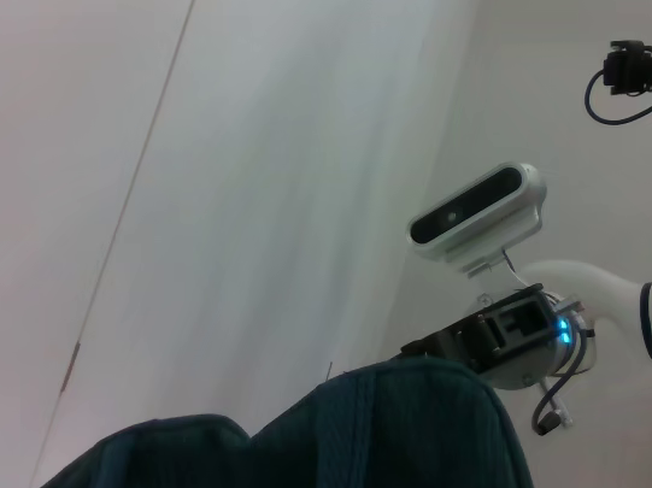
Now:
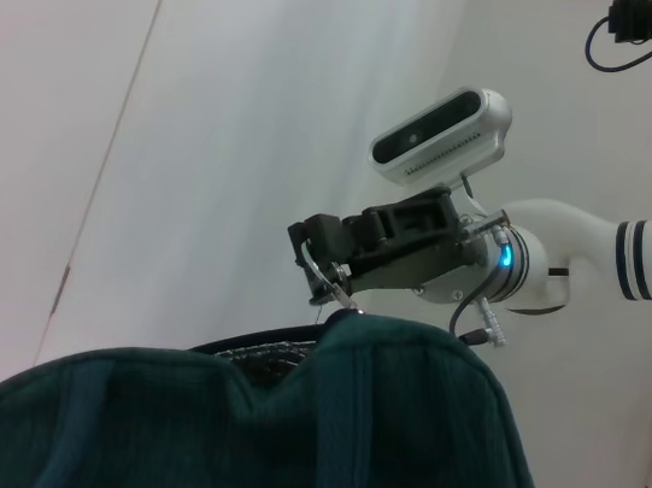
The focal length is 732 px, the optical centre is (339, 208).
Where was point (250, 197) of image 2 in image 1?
[258, 258]
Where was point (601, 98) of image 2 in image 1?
[603, 145]
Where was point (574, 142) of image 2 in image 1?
[578, 189]
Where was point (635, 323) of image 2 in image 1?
[650, 372]
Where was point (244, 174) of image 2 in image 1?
[252, 236]
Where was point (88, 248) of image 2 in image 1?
[98, 323]
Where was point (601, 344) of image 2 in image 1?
[617, 394]
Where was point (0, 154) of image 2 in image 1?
[11, 234]
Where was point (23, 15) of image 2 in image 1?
[34, 94]
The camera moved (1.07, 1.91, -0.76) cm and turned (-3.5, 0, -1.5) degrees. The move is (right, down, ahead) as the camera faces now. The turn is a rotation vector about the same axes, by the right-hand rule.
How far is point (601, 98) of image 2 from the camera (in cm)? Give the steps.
In image 1: (603, 145)
Lens distortion: small
Corrected for the turn = (603, 145) rotated by (3.5, 0, 1.5) degrees = (607, 107)
Parallax in y = 107 - 98 = 9 px, too small to triangulate
Depth ≈ 170.1 cm
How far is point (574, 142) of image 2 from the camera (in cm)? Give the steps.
In image 1: (578, 189)
Lens distortion: small
Corrected for the turn = (578, 189) rotated by (3.5, 0, 1.5) degrees = (580, 150)
Parallax in y = 150 - 142 = 8 px, too small to triangulate
Depth ≈ 169.5 cm
